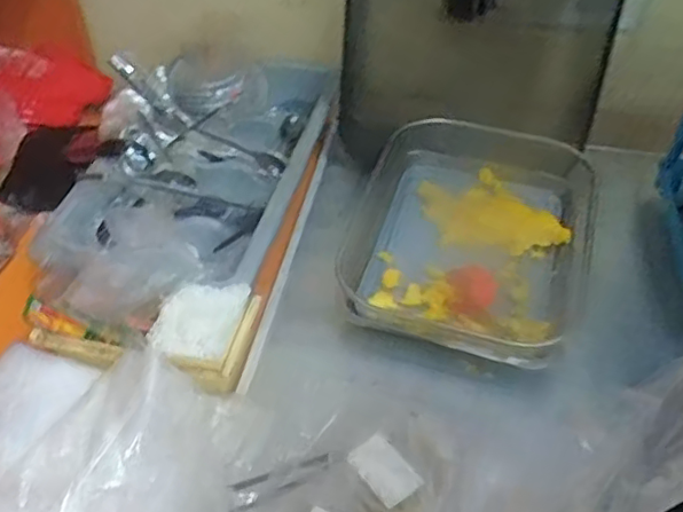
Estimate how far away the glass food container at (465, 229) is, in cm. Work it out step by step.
Endpoints: (355, 210), (586, 273)
Actual size ≈ 29.9 cm
Apparent size = √((586 − 355)² + (273 − 210)²) = 239 px
Focal length ≈ 680 px
Depth = focal length × actual size / apparent size = 680 × 29.9 / 239 = 85.1 cm
